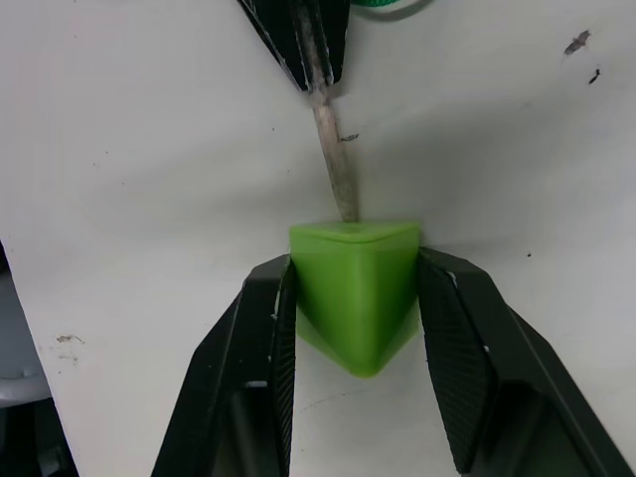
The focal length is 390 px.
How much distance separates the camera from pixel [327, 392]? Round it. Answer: 10 centimeters
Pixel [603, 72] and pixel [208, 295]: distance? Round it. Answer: 12 centimeters
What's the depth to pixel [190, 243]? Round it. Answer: 11 centimeters
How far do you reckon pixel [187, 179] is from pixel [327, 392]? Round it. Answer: 7 centimeters
